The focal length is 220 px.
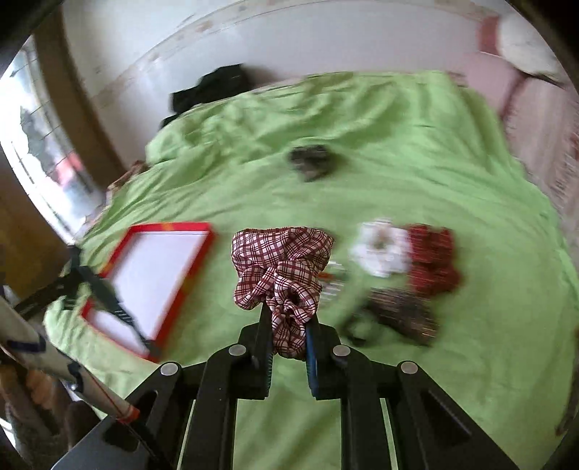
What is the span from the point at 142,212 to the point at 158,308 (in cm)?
37.9

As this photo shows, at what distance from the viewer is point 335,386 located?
0.202 feet

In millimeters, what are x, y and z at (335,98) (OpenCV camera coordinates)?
(124, -374, 447)

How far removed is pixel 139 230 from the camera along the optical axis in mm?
472

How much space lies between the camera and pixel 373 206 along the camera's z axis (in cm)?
36.4

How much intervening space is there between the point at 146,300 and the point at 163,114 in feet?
3.224

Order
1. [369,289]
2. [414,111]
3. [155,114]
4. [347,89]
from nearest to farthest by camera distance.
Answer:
1. [369,289]
2. [414,111]
3. [347,89]
4. [155,114]

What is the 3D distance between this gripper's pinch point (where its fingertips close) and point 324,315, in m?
0.150

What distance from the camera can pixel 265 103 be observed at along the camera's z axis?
1.662 ft

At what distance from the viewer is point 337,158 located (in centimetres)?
46.7

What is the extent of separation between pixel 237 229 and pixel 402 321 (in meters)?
0.313

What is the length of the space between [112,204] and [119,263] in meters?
0.365

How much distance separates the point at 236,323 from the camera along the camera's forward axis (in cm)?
28.2

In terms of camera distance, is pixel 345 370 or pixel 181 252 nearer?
pixel 345 370

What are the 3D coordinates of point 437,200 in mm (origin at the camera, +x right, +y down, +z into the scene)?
(276, -90, 330)

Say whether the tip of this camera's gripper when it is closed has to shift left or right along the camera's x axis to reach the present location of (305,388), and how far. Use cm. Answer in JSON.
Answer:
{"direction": "right", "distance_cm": 2.0}

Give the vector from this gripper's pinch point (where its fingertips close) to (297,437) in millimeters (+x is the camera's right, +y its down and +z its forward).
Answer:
(11, 155, 36)

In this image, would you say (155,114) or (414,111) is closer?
(414,111)

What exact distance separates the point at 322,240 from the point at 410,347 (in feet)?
0.584

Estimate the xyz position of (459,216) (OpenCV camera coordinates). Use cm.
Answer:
(29.6, -5.6, 29.2)

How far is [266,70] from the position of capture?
63.6cm

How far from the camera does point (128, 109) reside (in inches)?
31.71

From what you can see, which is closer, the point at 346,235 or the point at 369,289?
the point at 369,289

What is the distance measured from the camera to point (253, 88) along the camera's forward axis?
65.4cm

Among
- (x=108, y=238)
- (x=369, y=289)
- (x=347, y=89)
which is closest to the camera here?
(x=369, y=289)

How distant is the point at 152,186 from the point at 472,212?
2.677ft

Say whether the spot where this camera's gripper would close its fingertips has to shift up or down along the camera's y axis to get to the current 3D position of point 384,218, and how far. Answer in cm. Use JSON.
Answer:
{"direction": "up", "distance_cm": 8.8}
